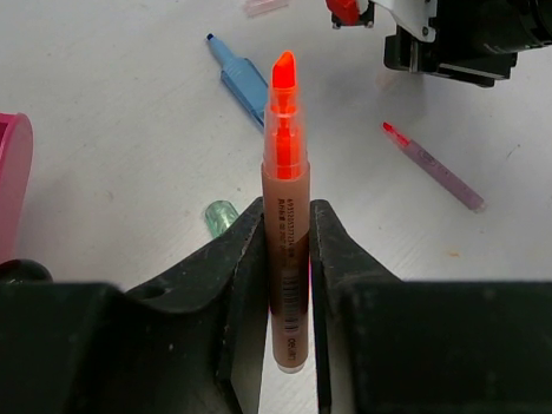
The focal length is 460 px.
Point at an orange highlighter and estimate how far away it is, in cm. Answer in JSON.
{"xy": [284, 162], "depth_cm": 9.8}
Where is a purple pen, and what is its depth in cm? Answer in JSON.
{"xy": [415, 152], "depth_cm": 37.5}
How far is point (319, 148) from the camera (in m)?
0.364
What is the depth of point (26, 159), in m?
0.250
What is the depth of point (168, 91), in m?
0.353
